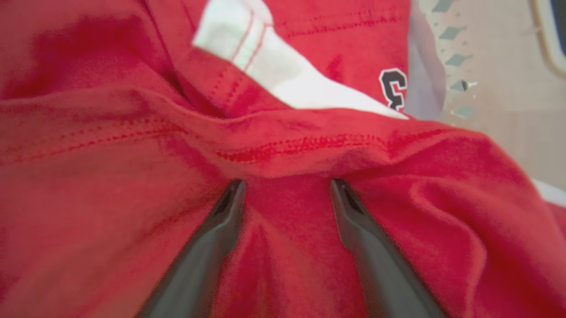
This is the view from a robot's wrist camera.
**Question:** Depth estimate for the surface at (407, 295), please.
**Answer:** Approximately 5.6cm.

